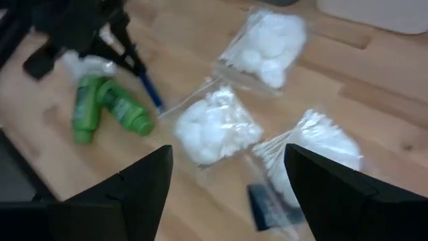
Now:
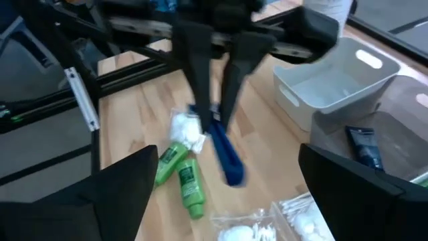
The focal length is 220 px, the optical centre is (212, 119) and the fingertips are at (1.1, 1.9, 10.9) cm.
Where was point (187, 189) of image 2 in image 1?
[118, 111]
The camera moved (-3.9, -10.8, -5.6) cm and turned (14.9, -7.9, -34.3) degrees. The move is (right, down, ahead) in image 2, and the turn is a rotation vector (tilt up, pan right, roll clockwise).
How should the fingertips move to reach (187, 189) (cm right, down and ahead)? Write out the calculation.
Match in image 1: (118, 111)
Lens distortion: small
Corrected for the turn = (118, 111) rotated by (-14.9, 7.9, 34.3) degrees = (154, 124)
Shift in y = 124 - 189 = -65 px
Pixels from centre = 124 - 119 = 5 px
Depth = (focal length × move down - pixels from centre × move ahead) / shift = (220 × (-10.8) - 5 × (-5.6)) / (-65) = (-2376 - (-28)) / (-65) = -2348 / (-65) = 36.1 cm
Right of the camera = (x - centre x) × depth / focal length = (187 - 212) × 36.1 / 220 = -4.1 cm
Down from the camera = (y - centre y) × depth / focal length = (189 - 119) × 36.1 / 220 = 11.5 cm
From the fingertips = (right, down, depth) - fingertips = (-4.1, 11.5, 36.1) - (1.1, 1.9, 10.9) = (-5.2, 9.6, 25.2) cm
Is that point where the fingertips would close? no
